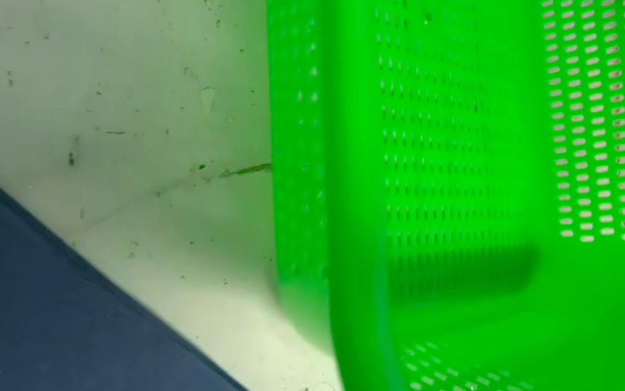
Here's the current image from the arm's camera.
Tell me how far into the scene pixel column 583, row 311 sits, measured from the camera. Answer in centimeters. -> 28cm
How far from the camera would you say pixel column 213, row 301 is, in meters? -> 0.20m
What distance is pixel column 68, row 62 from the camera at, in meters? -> 0.18m
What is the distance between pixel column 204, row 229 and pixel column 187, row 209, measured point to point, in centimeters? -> 1cm
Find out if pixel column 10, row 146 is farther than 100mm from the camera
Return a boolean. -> true
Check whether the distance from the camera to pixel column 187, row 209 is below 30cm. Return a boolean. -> true
